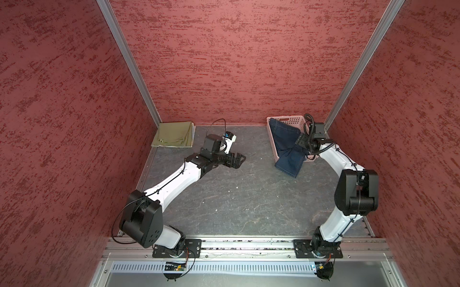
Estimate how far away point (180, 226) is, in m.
0.81
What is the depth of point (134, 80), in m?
0.97
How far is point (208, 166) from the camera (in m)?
0.62
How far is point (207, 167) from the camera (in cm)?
61.2
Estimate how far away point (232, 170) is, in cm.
101.0
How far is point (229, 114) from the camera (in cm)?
119.8
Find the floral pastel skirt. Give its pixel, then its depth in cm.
(193, 128), 121.4 cm
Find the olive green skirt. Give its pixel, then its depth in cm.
(176, 134), 110.4 cm
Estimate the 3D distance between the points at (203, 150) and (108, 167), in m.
0.46
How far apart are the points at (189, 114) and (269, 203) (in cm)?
76.9
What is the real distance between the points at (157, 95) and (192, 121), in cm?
27.7
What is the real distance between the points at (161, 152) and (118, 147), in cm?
27.8
